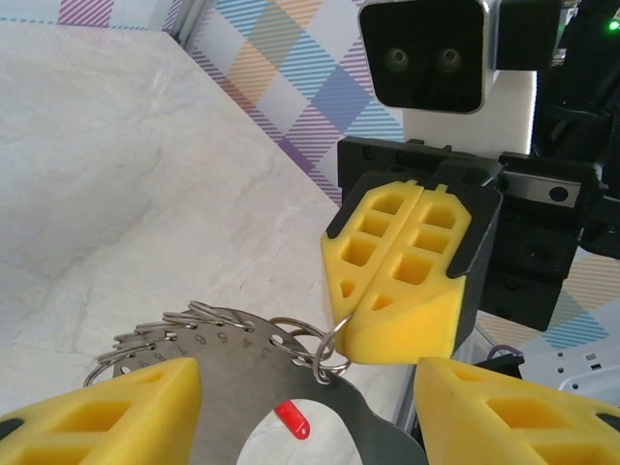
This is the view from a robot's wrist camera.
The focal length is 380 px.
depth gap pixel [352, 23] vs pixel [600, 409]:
57.7 centimeters
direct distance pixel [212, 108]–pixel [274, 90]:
15.4 centimeters
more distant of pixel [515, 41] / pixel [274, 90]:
Pixel [274, 90]
